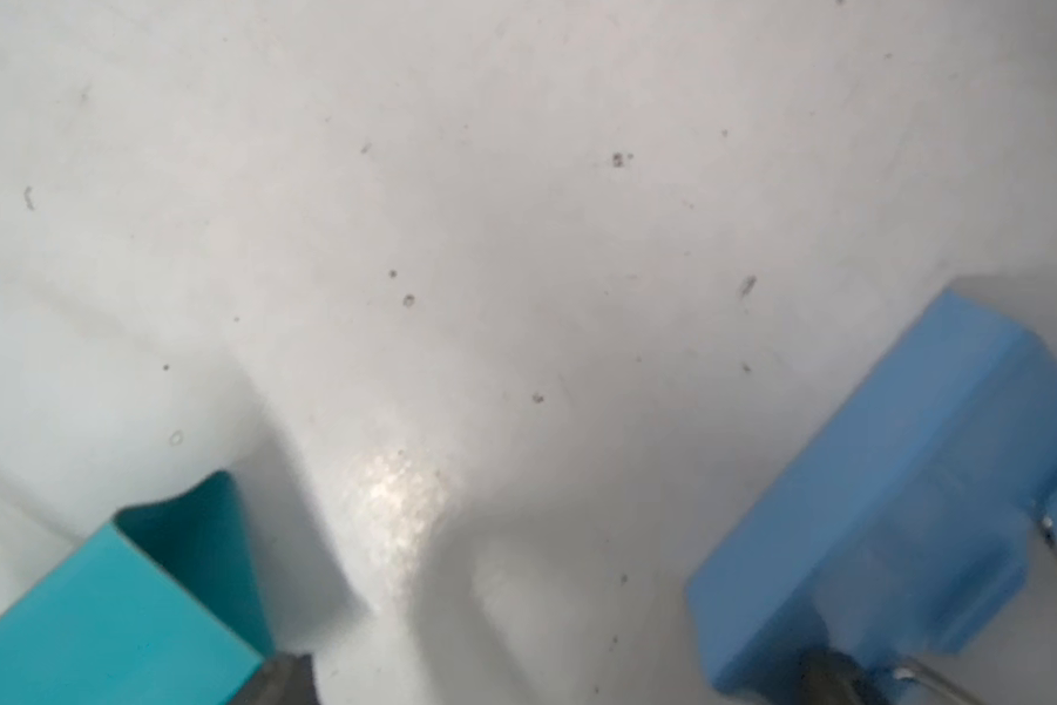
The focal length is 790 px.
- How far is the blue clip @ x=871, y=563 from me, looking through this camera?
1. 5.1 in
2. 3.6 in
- 2.
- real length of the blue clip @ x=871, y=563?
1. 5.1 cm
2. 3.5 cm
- 1.
